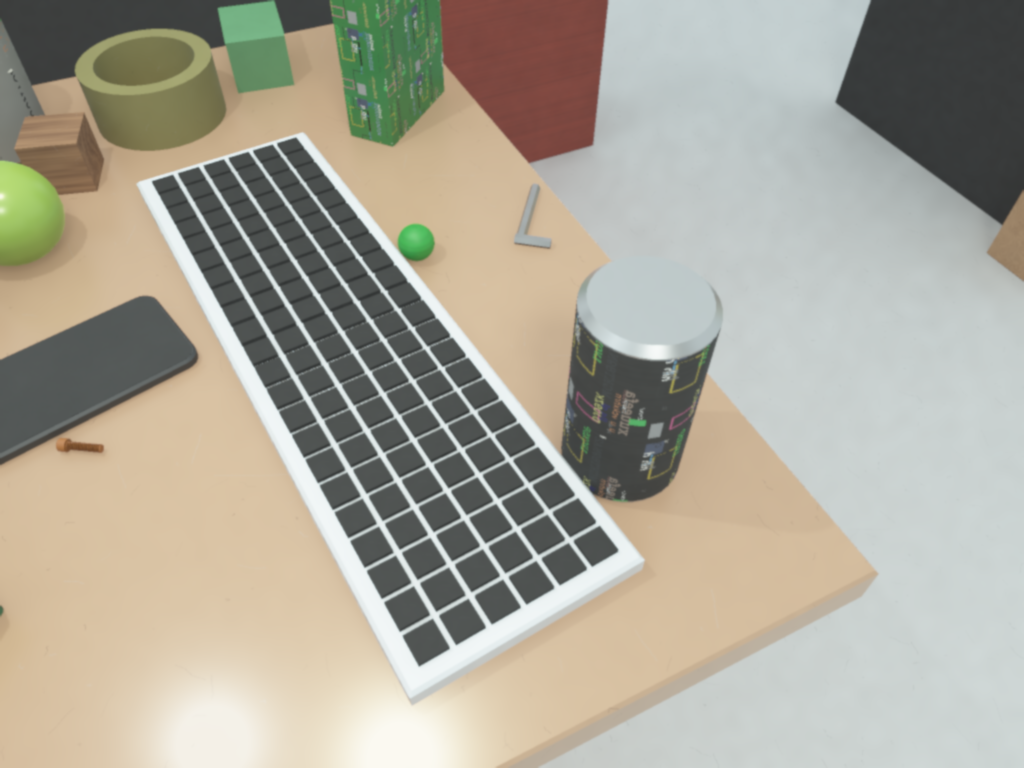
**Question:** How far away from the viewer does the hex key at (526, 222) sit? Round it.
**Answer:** 23 inches or so.

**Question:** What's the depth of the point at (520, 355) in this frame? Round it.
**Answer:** Its depth is about 20 inches.

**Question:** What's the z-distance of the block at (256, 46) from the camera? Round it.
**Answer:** Estimated at 27 inches.

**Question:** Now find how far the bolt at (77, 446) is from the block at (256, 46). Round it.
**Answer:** Roughly 15 inches.

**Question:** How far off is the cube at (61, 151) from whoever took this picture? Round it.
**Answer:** The cube at (61, 151) sits about 23 inches away.

